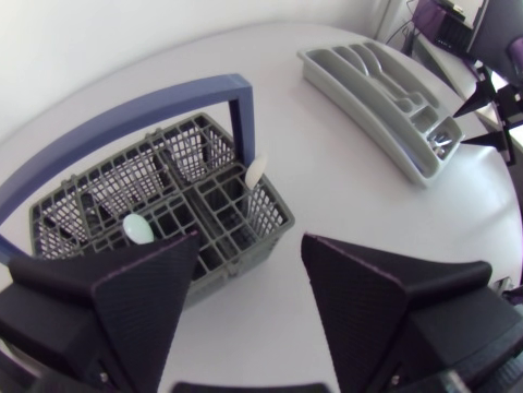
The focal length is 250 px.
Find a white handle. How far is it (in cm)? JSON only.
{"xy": [254, 175], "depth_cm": 19.4}
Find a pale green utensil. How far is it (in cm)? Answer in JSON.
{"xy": [137, 226], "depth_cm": 15.4}
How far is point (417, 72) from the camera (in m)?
0.600
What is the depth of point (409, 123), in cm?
38.6
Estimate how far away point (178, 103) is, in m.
0.121
